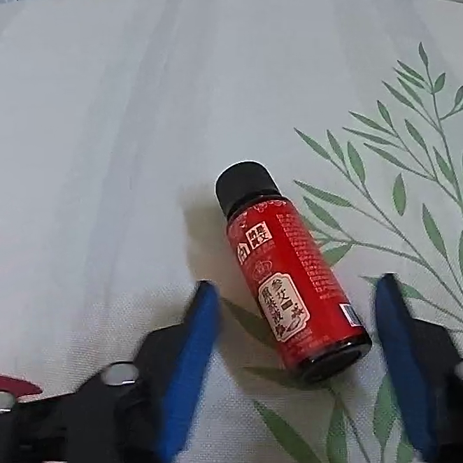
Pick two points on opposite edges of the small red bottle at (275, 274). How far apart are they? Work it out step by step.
True span ≈ 2.2 cm
Edge pixels: (250, 289), (318, 249)
Apparent span = √((318 - 250)² + (289 - 249)²) = 79 px
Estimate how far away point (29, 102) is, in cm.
18.0
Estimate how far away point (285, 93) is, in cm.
19.5
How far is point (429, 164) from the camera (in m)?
0.174
